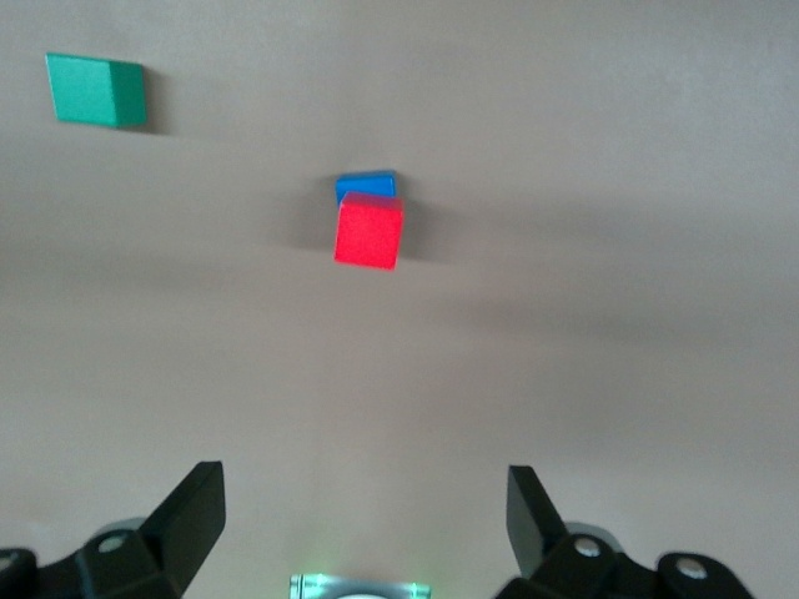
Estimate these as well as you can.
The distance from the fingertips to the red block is twenty-four centimetres.
